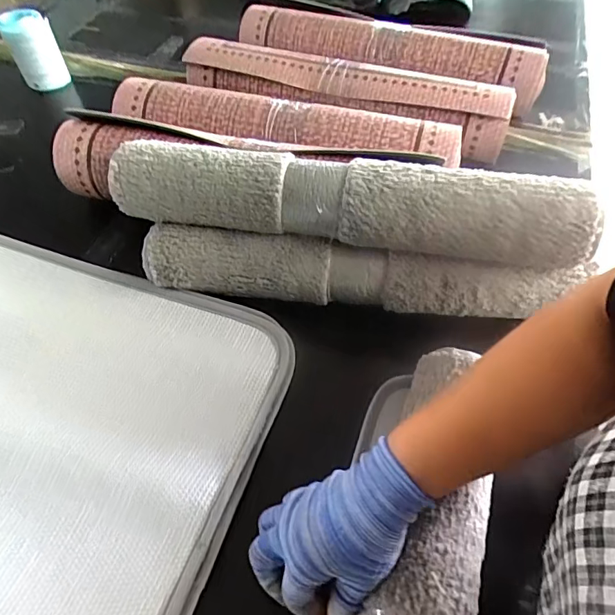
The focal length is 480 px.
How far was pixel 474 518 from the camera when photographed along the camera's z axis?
36.5cm

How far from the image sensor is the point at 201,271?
0.540 metres

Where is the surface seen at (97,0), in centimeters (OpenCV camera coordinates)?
(-52.8, -77.3, 119.5)

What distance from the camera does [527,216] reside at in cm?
44.7

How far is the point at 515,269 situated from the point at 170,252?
37.8cm

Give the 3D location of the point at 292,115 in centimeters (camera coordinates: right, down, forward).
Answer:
(-2.1, -26.7, 66.1)

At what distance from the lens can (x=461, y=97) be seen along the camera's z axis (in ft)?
2.169

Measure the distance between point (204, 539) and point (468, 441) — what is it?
0.754 ft

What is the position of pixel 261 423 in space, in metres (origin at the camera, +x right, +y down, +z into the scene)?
(-0.045, 0.112, 0.461)

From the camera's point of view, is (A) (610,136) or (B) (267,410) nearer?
(B) (267,410)

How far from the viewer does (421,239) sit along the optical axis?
0.481 metres

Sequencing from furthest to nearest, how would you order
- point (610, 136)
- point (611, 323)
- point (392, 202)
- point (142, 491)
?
point (610, 136), point (392, 202), point (142, 491), point (611, 323)

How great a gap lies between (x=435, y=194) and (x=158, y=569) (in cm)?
41.1

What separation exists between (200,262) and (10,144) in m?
0.519

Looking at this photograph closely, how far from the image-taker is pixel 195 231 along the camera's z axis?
1.782ft

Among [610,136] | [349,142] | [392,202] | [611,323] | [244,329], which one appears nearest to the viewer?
[611,323]

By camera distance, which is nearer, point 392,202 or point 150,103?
point 392,202

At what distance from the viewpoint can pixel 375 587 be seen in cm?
33.4

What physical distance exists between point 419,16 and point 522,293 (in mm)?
975

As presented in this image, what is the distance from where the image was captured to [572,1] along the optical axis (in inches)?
56.83

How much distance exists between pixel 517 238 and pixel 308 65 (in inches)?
18.86

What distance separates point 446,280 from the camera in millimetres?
513
